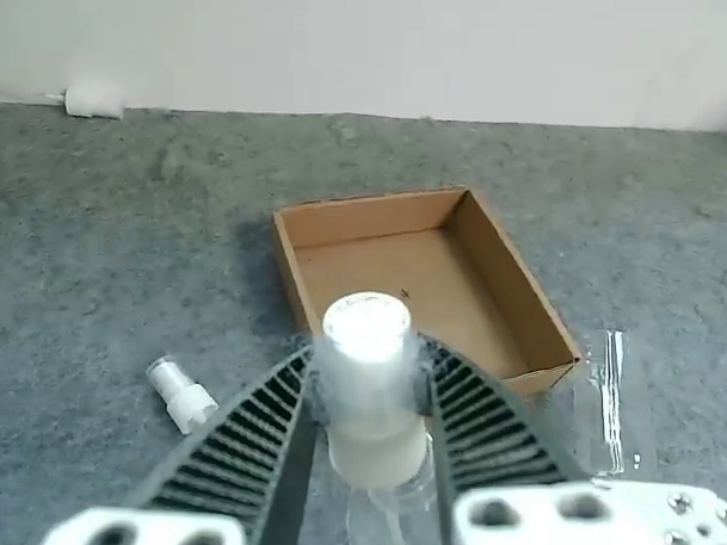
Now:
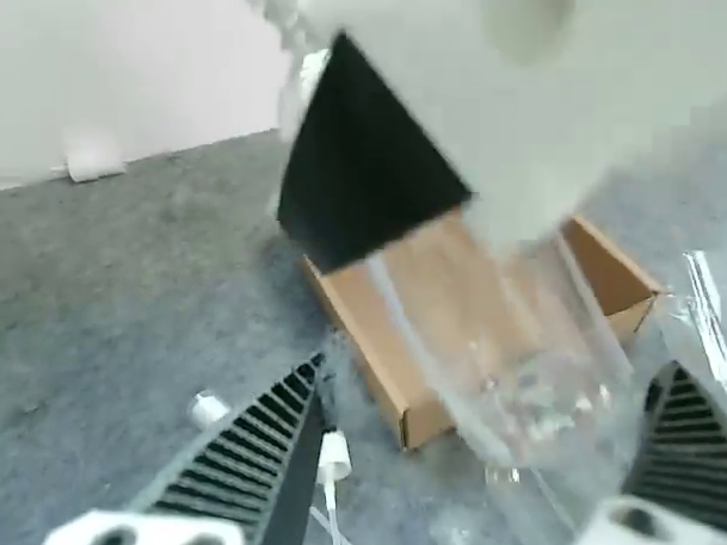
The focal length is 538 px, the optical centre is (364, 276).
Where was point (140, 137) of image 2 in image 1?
[143, 87]
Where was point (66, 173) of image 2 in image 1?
[61, 103]
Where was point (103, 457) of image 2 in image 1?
[55, 395]
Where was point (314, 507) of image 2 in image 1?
hidden
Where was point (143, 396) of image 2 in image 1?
[103, 345]
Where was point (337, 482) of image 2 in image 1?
hidden
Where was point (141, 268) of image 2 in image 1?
[120, 220]
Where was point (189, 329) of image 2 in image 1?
[158, 291]
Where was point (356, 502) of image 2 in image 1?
hidden
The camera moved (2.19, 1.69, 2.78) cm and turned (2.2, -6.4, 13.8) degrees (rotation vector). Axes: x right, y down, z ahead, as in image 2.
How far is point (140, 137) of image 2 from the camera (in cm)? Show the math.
In image 1: (143, 87)
Lens distortion: small
Without the rotation = (143, 87) rotated by (-2.2, 6.4, -13.8) degrees = (178, 165)
Disparity in x = 178 - 140 = 38 px
Pixels from centre = 178 - 364 = -186 px
Depth = (focal length * move right - pixels from centre * move ahead) / disparity = (538 * 2.19 - (-186) * 2.78) / 38 = (1178.22 - (-517.08)) / 38 = 1695.3 / 38 = 44.6 cm
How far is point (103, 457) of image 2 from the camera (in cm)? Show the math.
In image 1: (55, 395)
Lens distortion: small
Without the rotation = (55, 395) rotated by (-2.2, 6.4, -13.8) degrees = (164, 471)
Disparity in x = 164 - 103 = 61 px
Pixels from centre = 164 - 364 = -200 px
Depth = (focal length * move right - pixels from centre * move ahead) / disparity = (538 * 2.19 - (-200) * 2.78) / 61 = (1178.22 - (-556)) / 61 = 1734.22 / 61 = 28.4 cm
